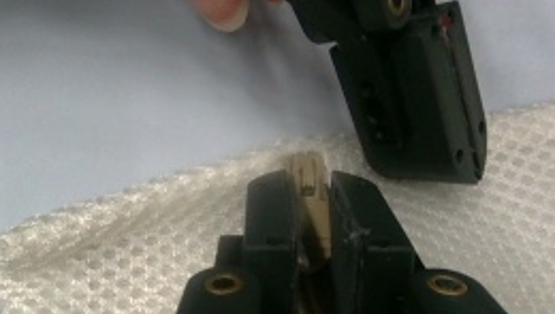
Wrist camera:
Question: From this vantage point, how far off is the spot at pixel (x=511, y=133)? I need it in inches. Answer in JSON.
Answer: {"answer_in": 4.9}

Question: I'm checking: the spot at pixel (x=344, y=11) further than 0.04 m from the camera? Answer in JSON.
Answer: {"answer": true}

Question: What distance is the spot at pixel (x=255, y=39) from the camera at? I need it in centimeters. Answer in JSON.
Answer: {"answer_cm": 15.1}

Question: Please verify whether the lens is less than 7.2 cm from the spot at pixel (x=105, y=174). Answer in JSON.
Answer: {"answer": false}

